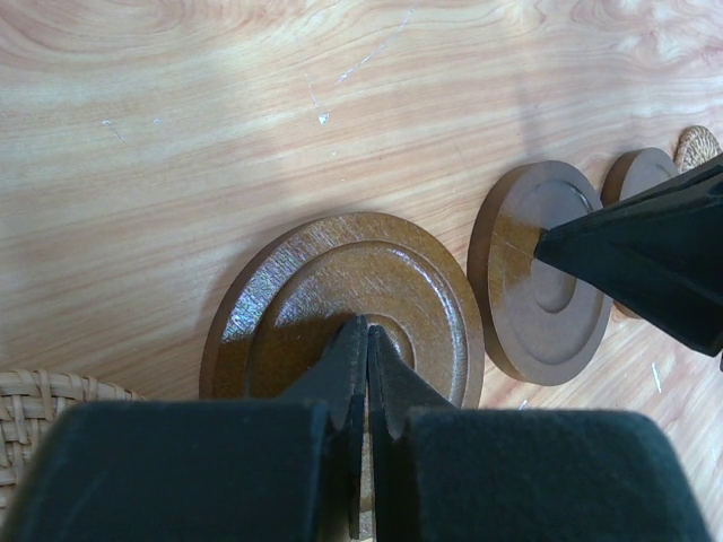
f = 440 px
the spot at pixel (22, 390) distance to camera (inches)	3.8
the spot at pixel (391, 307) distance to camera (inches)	6.1
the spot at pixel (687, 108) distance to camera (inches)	13.0
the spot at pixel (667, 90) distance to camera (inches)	12.2
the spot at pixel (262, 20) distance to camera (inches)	5.3
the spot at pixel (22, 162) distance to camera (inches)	4.0
